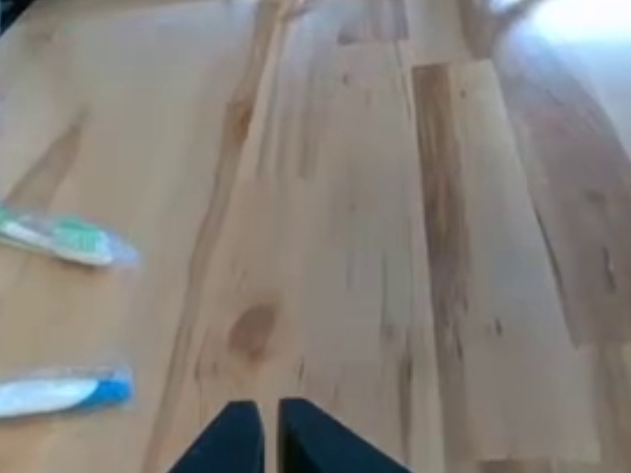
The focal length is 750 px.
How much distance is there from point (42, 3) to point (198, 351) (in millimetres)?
470

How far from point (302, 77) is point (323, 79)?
0.046 feet

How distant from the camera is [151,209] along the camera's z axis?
354mm

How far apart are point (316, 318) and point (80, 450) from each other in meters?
0.098

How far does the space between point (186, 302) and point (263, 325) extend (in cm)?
3.5

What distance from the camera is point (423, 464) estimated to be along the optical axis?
0.226 metres

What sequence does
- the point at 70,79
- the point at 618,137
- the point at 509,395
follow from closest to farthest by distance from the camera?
the point at 509,395
the point at 618,137
the point at 70,79

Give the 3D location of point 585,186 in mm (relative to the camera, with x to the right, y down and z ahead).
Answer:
(111, -20, 336)

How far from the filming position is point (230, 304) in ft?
0.959

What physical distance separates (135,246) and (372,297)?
0.111 metres

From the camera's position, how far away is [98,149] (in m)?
0.408

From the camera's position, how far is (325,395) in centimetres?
25.1

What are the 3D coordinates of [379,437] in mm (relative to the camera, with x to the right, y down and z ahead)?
(19, 63, 235)

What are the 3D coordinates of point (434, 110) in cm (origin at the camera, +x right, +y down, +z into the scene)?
(5.9, -6.4, 40.3)

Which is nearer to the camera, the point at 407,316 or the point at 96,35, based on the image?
the point at 407,316

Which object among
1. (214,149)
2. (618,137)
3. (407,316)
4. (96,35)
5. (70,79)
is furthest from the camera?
(96,35)

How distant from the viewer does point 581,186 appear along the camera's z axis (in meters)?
0.336

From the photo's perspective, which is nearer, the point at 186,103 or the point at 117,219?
the point at 117,219

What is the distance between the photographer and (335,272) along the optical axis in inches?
11.93

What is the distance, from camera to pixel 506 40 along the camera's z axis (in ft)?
1.520

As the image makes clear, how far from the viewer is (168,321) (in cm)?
28.7

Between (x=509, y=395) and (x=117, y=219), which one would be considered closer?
(x=509, y=395)

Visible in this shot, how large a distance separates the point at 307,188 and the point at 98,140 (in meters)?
0.137
